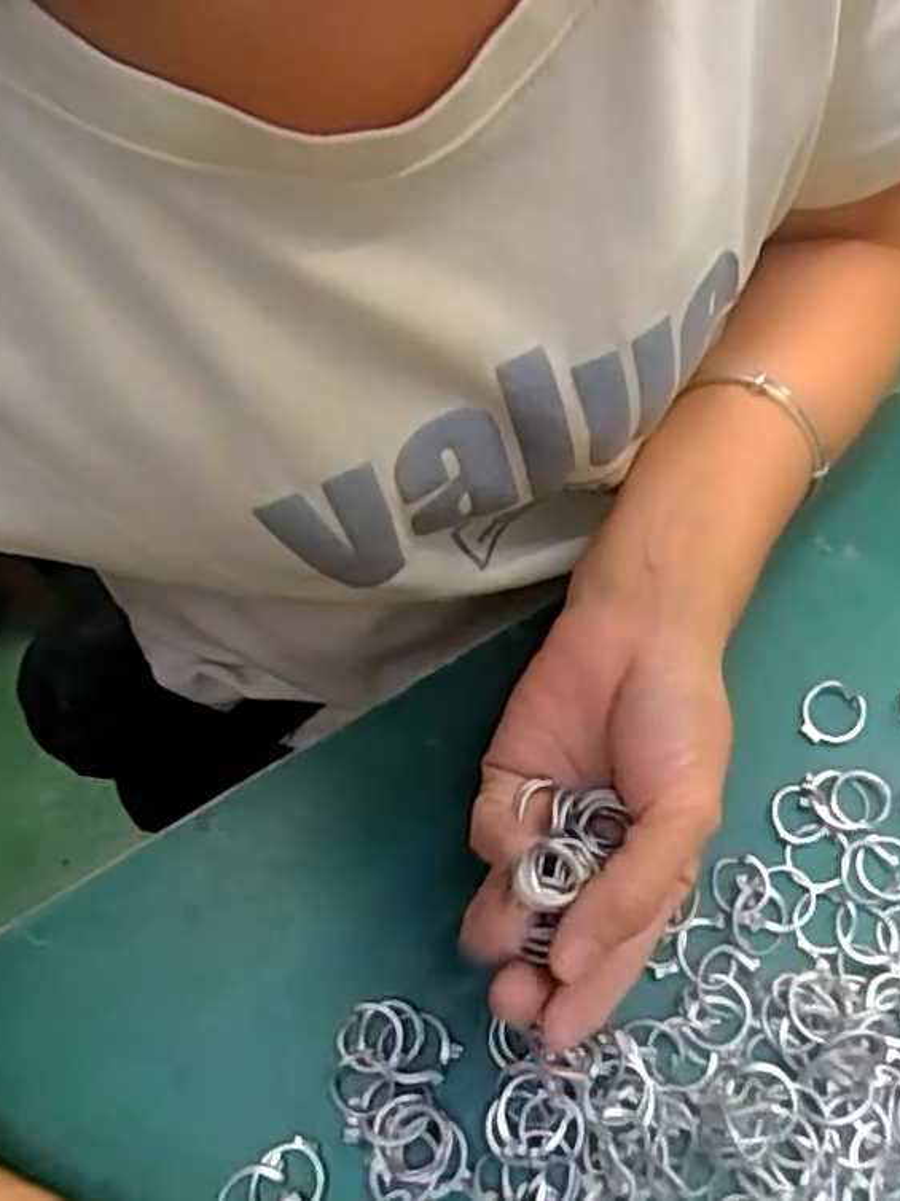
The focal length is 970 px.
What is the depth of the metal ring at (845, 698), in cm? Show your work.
Opposite edges: (799, 713), (868, 713)
Physical span: about 2.5 cm
Span in the image = 868 - 799 = 69 px
Distance from the camera = focal length * physical span / span in the image = 970 * 2.5 / 69 = 35.1 cm
